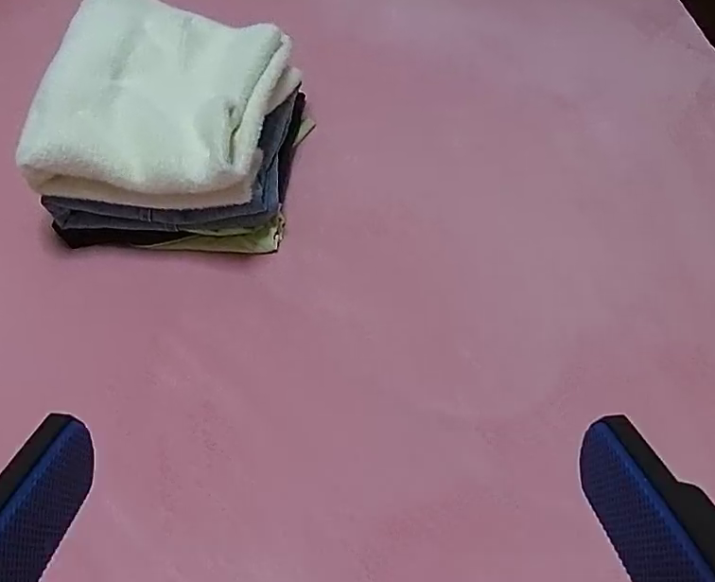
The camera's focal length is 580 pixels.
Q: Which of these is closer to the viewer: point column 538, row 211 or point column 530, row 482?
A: Point column 530, row 482.
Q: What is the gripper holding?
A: Nothing; it's open and empty.
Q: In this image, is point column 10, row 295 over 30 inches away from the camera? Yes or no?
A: No.
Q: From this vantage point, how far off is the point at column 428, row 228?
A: 24.9 inches.
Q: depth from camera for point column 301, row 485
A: 18.2 inches.
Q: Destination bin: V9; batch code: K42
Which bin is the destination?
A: The destination bin is V9.
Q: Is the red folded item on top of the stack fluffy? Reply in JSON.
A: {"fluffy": true, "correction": "The top folded item is white or cream, not red."}
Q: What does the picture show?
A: A neat stack of folded fabric items sits on a pink surface, with two blue and black gripper fingers at the bottom edges.
